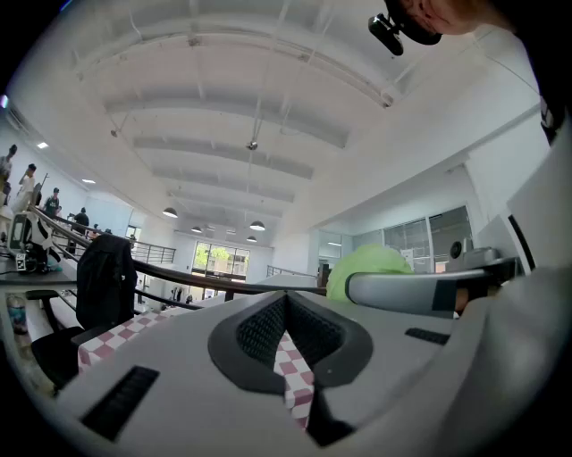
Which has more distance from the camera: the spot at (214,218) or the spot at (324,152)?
the spot at (214,218)

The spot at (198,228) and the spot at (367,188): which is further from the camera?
the spot at (198,228)

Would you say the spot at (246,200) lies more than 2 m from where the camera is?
yes

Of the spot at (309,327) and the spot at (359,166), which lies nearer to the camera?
the spot at (309,327)

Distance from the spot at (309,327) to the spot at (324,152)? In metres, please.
3.39 m

